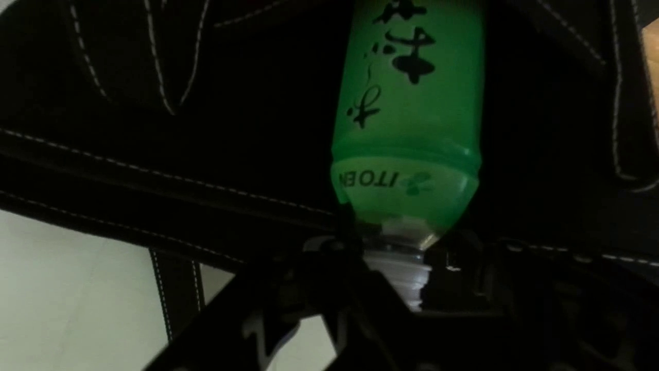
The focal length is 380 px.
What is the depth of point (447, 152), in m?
0.14
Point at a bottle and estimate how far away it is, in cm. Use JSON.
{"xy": [405, 152], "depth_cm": 14.3}
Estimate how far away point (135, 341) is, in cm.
30.4
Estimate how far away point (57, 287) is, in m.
0.30
